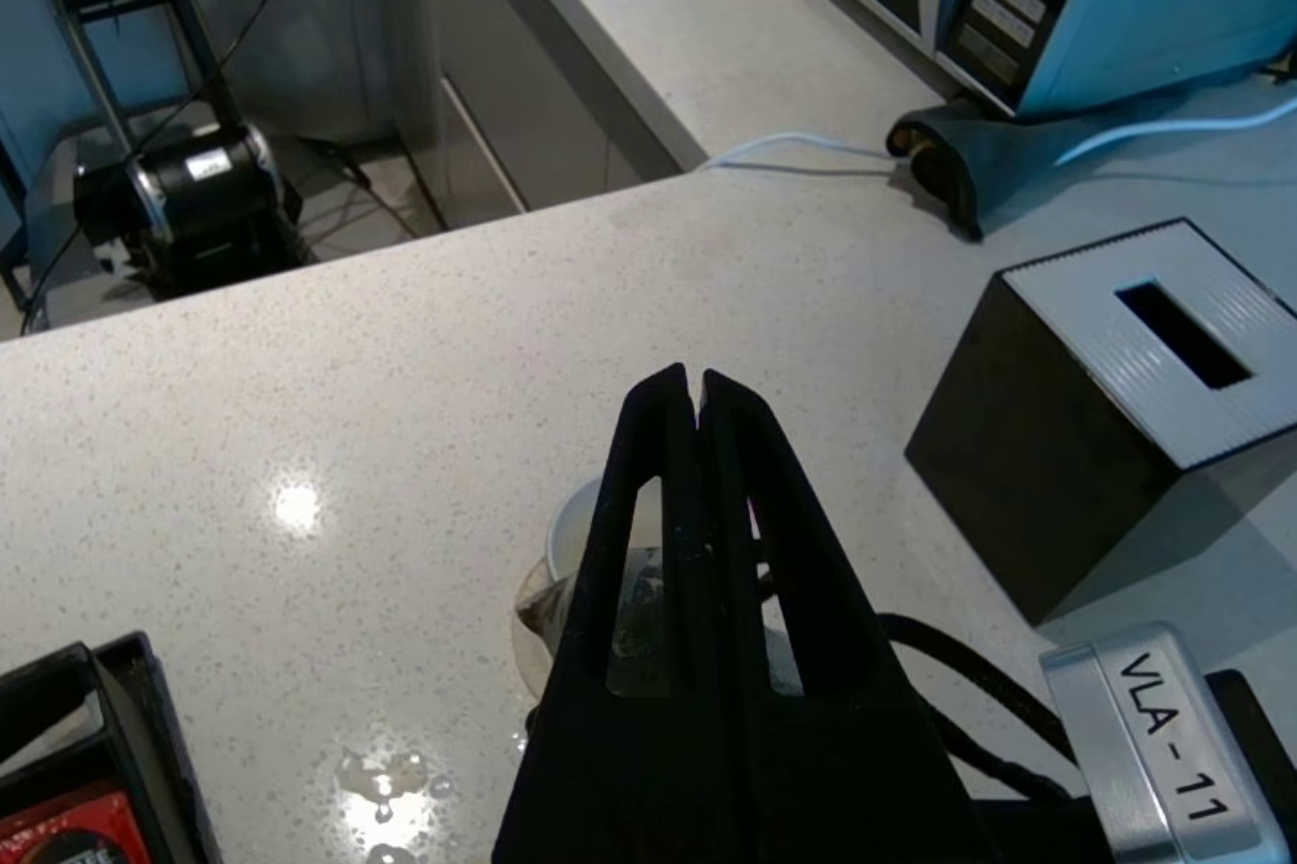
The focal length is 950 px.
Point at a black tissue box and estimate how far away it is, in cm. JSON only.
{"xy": [1138, 396], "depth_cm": 42.6}
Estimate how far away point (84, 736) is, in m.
0.38
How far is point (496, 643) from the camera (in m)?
0.50
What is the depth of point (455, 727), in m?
0.48
